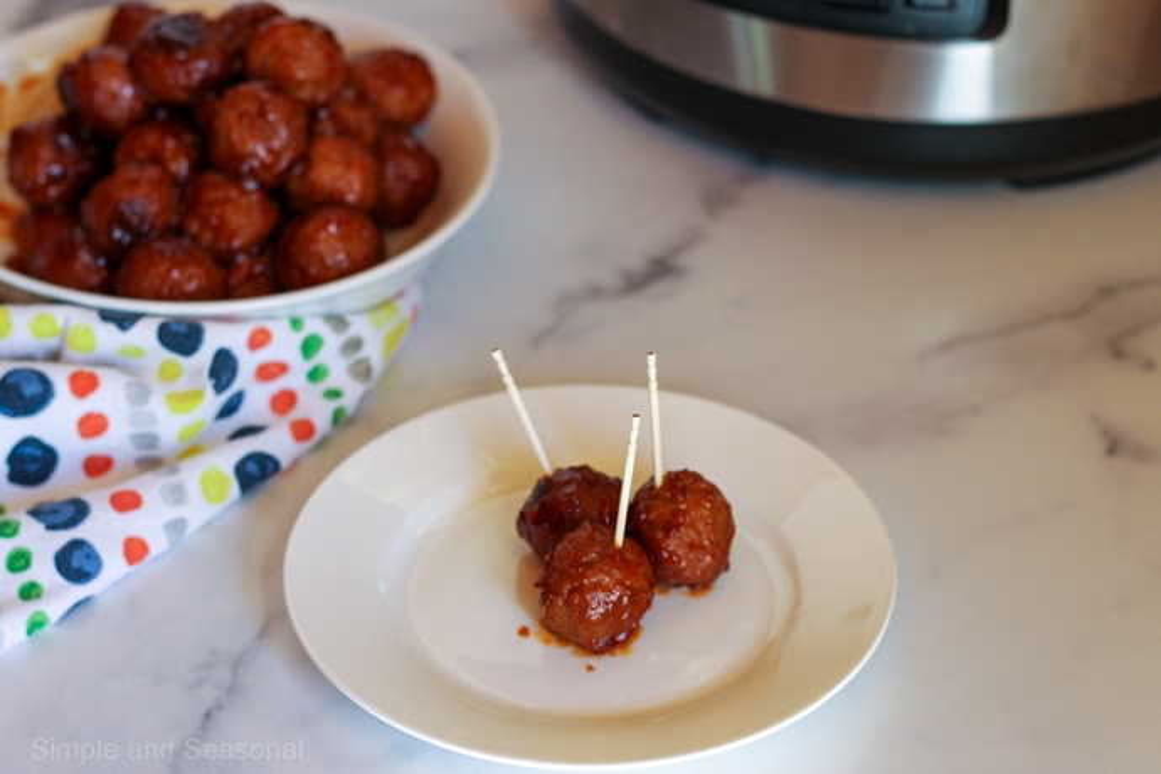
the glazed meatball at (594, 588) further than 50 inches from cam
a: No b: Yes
a: No
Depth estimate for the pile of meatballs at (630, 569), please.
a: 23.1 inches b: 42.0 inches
a: 23.1 inches
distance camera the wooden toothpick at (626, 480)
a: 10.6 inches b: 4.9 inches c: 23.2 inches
c: 23.2 inches
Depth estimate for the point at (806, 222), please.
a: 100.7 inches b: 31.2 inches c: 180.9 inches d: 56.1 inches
b: 31.2 inches
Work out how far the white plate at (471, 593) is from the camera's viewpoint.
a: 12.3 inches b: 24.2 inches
b: 24.2 inches
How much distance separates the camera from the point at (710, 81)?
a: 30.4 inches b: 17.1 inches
a: 30.4 inches
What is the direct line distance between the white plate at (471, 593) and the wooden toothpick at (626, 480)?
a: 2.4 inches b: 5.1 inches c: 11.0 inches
a: 2.4 inches
